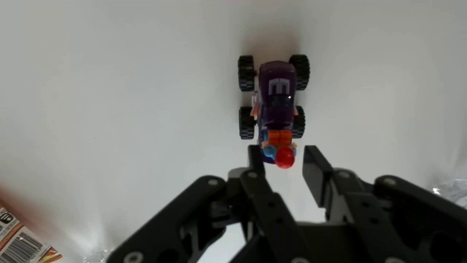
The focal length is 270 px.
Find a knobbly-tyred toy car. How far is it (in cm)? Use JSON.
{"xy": [273, 112], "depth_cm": 18.7}
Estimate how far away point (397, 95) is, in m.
0.229
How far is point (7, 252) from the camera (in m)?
0.235
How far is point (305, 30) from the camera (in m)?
0.210
